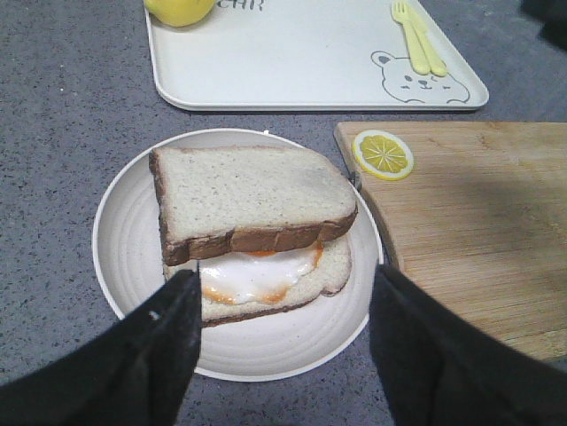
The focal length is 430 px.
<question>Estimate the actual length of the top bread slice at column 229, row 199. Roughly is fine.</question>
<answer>14 centimeters</answer>
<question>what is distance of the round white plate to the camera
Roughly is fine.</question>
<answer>28 centimeters</answer>
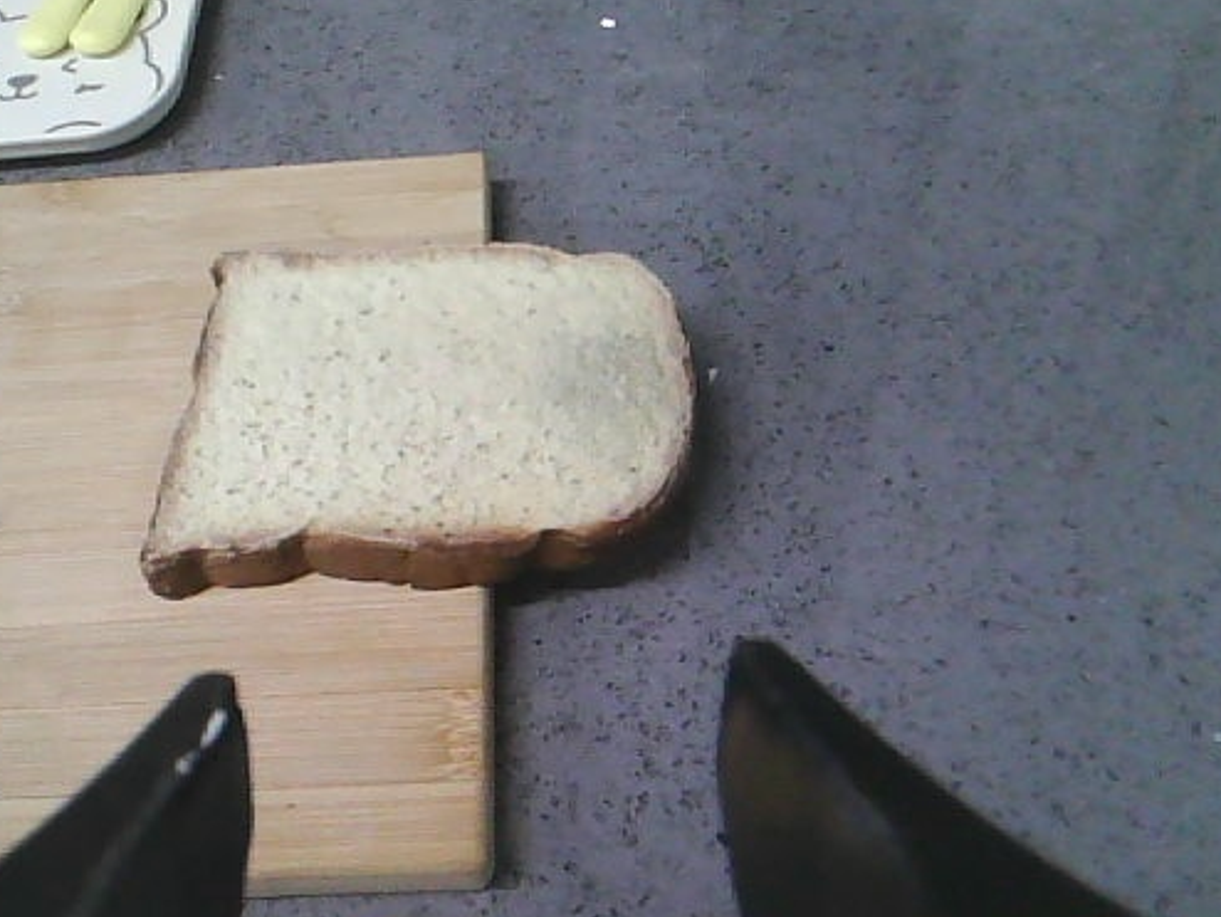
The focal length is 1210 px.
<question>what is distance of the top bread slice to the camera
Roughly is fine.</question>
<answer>32 centimeters</answer>
